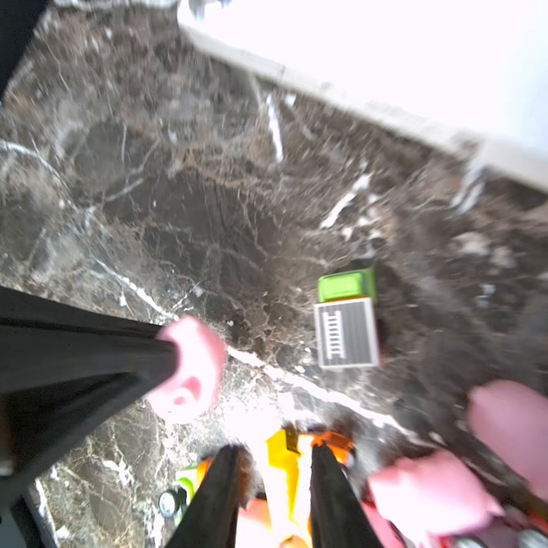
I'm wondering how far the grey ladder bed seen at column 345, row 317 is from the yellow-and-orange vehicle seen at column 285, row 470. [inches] roughly 3.1 inches
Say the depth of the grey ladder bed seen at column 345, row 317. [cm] roughly 14.2 centimetres
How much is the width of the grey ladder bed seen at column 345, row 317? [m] roughly 0.027 metres
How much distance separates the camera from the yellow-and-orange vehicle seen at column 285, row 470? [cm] roughly 15.7 centimetres
